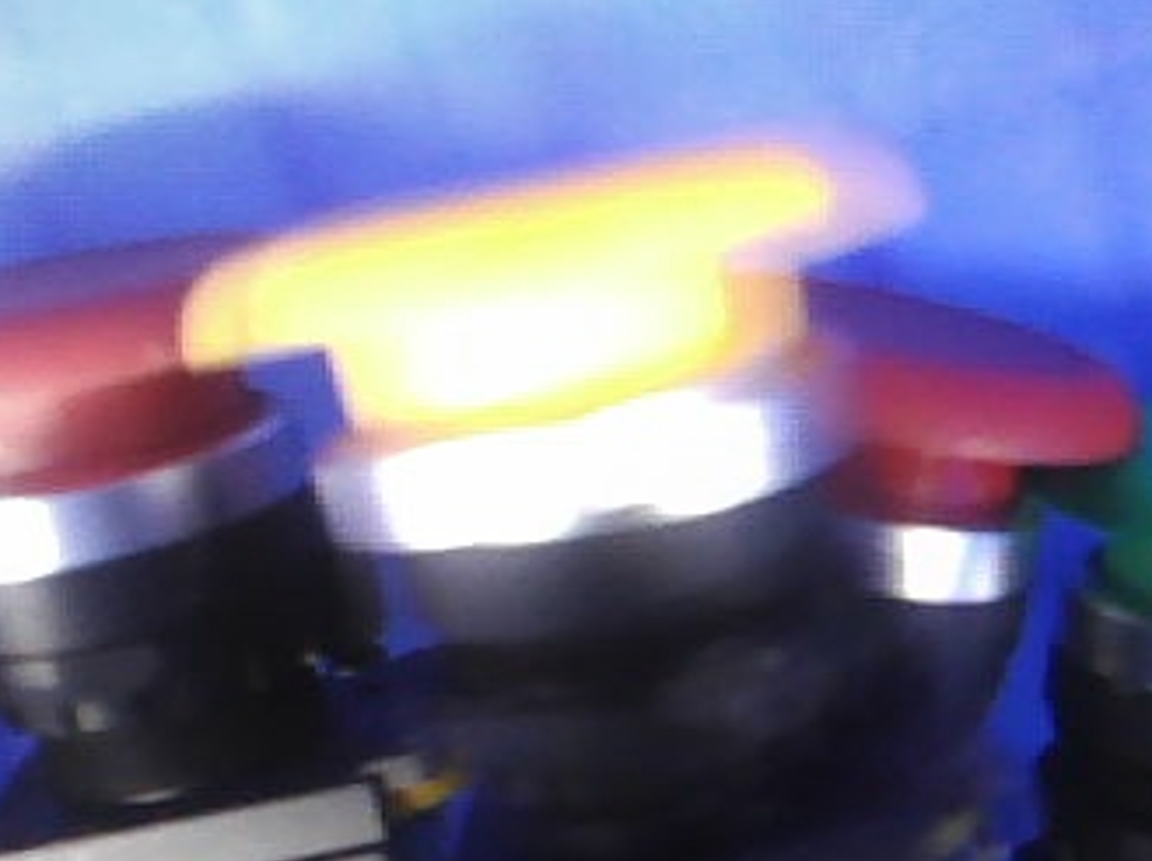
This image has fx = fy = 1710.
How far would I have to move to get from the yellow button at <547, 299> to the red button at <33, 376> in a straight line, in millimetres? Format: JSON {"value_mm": 39}
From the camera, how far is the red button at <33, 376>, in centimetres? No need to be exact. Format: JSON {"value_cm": 11}
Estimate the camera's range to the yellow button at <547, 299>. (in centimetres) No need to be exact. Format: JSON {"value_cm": 10}
